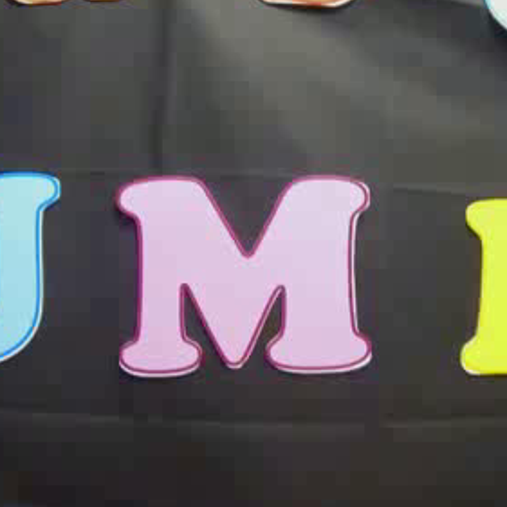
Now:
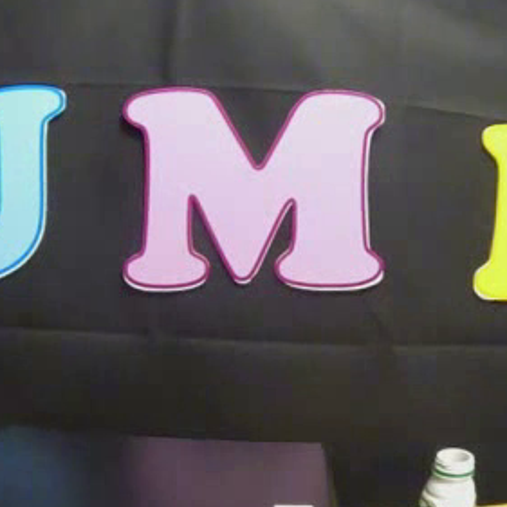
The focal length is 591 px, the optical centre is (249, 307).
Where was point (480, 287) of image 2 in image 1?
[468, 362]
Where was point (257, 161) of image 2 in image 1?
[246, 249]
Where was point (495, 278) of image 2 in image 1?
[482, 353]
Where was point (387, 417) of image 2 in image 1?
[376, 493]
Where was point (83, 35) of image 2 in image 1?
[77, 120]
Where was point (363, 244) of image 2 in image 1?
[352, 327]
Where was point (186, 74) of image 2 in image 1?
[176, 161]
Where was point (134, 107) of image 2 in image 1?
[127, 196]
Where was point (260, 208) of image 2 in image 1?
[251, 295]
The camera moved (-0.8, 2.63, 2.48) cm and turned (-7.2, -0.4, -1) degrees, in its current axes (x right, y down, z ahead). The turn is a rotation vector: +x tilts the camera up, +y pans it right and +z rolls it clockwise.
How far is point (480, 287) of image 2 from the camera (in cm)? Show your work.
Match in image 1: (468, 362)
Lens distortion: too large to triangulate
Depth ~ 86.3 cm
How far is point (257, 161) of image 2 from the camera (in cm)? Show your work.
Match in image 1: (246, 249)
Lens distortion: too large to triangulate
Depth ~ 80.6 cm
